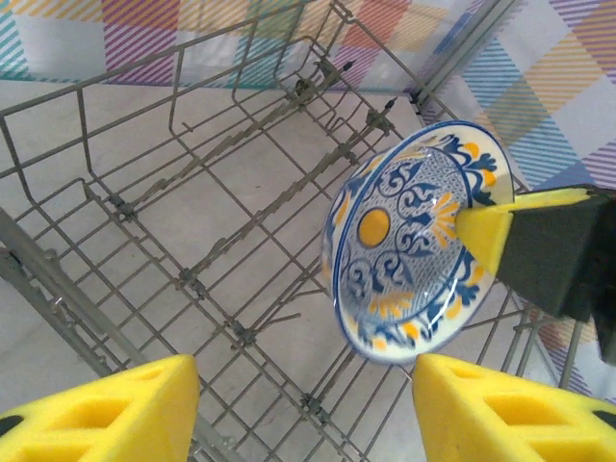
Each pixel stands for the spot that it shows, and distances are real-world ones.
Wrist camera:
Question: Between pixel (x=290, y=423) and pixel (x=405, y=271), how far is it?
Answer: That's roughly 26.9 cm.

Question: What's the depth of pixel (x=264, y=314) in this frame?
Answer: Its depth is about 44.0 cm.

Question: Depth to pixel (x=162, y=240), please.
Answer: 44.4 cm.

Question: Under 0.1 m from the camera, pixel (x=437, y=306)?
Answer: No.

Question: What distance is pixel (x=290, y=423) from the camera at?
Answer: 40.5 cm.

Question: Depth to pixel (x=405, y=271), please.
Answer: 22.1 cm or so.

